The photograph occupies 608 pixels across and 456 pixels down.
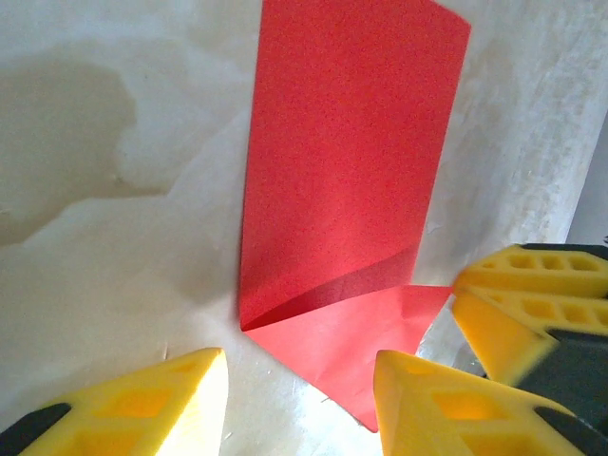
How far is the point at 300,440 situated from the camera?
0.150 m

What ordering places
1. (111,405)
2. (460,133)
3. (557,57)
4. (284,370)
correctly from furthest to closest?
(557,57)
(460,133)
(284,370)
(111,405)

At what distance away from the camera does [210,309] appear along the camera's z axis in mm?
96

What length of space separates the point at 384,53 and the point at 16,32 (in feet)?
0.310

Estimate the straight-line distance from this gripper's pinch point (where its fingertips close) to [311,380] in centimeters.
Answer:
5.0

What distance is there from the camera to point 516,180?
0.258 meters

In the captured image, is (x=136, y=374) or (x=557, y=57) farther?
(x=557, y=57)

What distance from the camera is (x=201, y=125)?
0.079 m

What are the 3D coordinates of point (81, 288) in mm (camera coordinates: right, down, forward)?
(-41, 11, 71)

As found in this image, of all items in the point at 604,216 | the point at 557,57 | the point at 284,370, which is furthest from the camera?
the point at 604,216

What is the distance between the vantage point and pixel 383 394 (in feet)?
0.282

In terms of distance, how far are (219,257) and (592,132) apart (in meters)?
0.498

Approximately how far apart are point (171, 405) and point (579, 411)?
0.512ft

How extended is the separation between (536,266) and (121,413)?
0.566 ft

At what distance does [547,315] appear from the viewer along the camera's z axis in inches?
5.64

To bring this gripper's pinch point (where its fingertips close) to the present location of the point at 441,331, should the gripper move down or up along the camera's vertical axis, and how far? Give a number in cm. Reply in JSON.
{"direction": "down", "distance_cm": 2.9}

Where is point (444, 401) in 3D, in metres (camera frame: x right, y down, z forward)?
(0.028, 0.032, 0.071)

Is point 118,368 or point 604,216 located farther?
point 604,216

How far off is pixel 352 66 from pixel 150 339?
9.0 cm

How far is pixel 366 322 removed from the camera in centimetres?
15.7

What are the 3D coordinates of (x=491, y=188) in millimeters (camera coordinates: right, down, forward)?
(118, -26, 226)

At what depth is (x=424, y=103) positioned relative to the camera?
0.461 feet

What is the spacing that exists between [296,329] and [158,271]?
57 mm

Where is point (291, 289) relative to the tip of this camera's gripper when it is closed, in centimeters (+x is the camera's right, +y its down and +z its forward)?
(-0.3, -1.6, 2.3)

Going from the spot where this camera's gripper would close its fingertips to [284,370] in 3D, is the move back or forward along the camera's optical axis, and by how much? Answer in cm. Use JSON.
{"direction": "forward", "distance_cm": 3.4}

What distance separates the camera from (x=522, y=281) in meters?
0.163

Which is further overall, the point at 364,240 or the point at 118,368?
the point at 364,240
